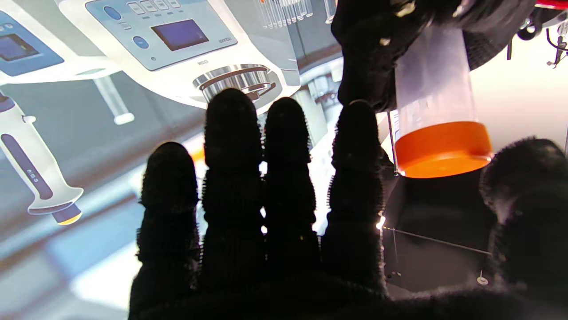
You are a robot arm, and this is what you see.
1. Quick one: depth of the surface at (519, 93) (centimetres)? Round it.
About 274 centimetres.
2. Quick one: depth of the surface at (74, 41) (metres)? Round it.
I'd estimate 0.46 metres.
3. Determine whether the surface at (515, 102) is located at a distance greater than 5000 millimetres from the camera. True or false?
False.
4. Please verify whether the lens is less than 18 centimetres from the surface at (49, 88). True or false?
False.
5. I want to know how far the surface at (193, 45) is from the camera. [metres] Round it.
0.64 metres or so.
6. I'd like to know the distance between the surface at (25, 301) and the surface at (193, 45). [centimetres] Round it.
It comes to 63 centimetres.
